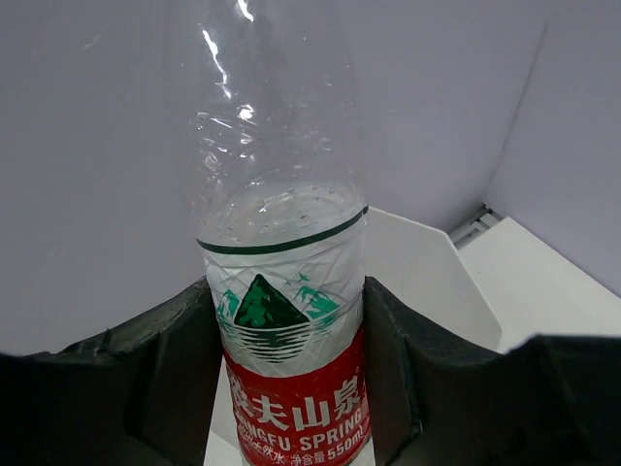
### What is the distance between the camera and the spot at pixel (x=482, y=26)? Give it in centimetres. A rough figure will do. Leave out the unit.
38

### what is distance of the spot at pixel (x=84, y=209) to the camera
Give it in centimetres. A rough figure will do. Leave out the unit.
28

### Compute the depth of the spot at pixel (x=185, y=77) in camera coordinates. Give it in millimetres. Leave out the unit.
257

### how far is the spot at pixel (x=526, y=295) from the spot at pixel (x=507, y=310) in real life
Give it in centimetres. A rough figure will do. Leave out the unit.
4

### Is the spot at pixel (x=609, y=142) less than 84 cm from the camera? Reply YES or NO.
YES.

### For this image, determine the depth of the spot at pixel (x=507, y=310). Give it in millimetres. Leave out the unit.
543

